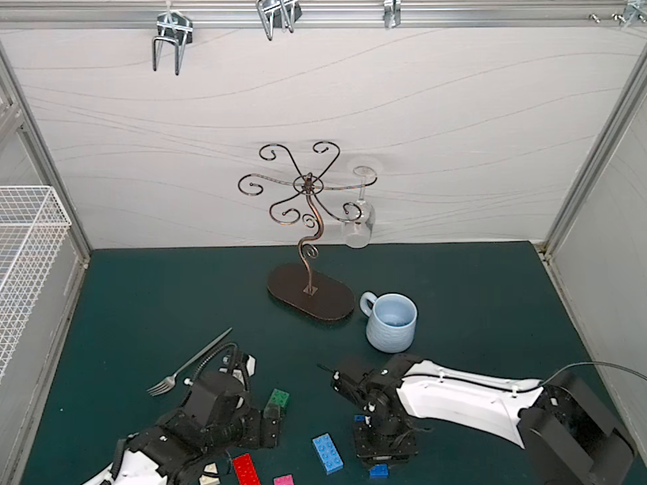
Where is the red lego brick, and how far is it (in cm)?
(250, 483), 85.0 cm
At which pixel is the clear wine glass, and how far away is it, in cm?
(355, 222), 100.5 cm
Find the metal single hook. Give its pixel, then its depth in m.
(391, 13), 0.794 m
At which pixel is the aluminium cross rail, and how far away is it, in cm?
(255, 13), 68.5 cm
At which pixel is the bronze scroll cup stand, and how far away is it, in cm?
(302, 292), 113.0 cm
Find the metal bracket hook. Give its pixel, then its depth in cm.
(636, 9), 78.5 cm
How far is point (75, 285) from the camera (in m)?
1.22
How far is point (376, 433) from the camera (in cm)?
76.2
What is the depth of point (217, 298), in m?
1.15
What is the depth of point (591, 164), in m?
1.07
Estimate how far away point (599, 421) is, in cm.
50.6
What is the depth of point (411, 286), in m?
1.19
